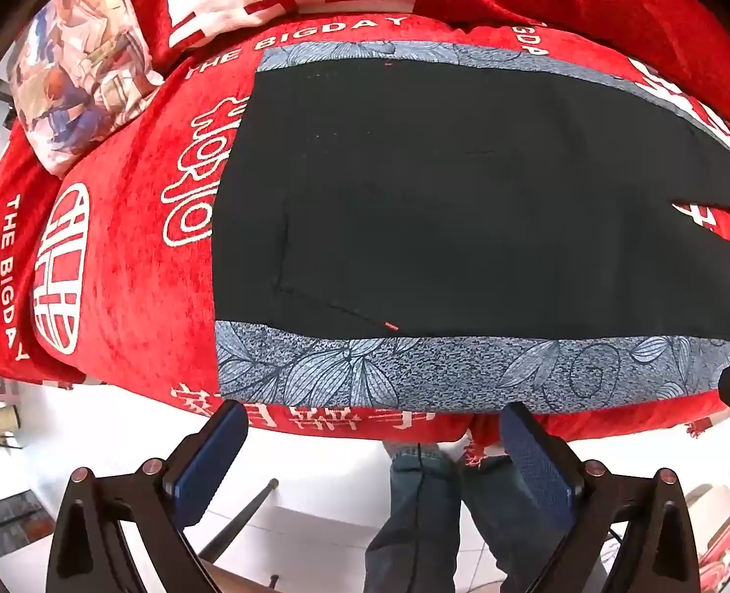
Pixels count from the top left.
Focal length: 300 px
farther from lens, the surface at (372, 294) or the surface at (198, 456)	the surface at (372, 294)
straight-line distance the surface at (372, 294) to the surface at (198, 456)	13 cm
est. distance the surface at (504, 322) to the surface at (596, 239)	9 cm
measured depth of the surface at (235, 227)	19 cm
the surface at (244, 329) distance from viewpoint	19 cm
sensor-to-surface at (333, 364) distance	18 cm
